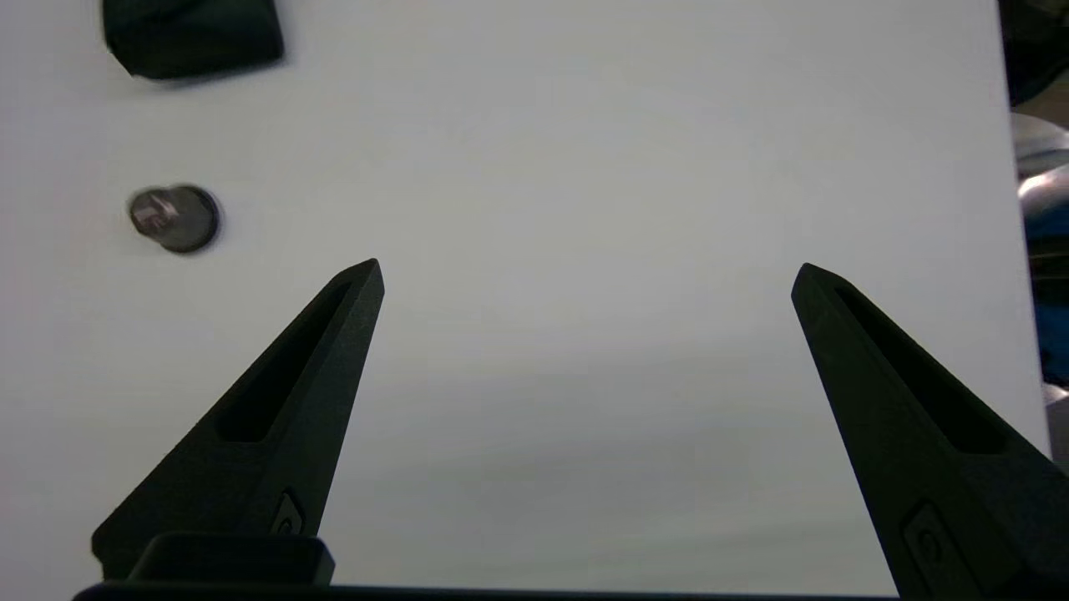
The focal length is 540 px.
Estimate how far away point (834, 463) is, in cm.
28.3
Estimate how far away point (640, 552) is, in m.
0.275
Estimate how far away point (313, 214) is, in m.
0.278
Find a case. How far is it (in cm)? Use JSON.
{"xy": [193, 37], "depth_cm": 25.3}
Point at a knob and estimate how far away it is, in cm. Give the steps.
Pixel: (174, 219)
Edge pixels: (171, 186), (177, 253)
Size in pixels = √((177 - 171)² + (253 - 186)²) = 67 px
Physical size ≈ 3.3 cm
Depth = focal length × physical size / size in pixels = 540 × 3.3 / 67 = 26.6 cm
